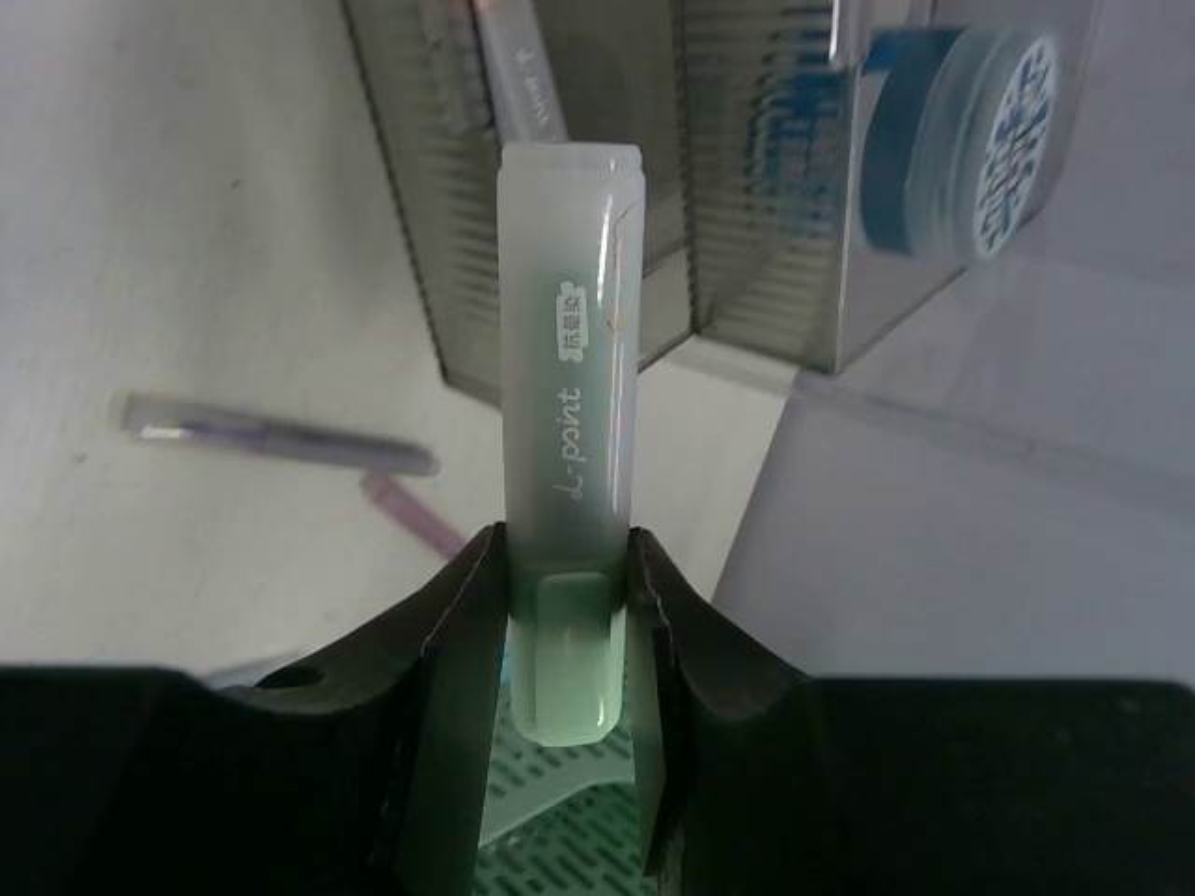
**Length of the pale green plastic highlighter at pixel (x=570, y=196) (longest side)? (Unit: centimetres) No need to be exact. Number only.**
11

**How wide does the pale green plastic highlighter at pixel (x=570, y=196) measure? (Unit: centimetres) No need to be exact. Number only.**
2

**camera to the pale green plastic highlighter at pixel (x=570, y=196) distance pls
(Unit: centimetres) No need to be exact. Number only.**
11

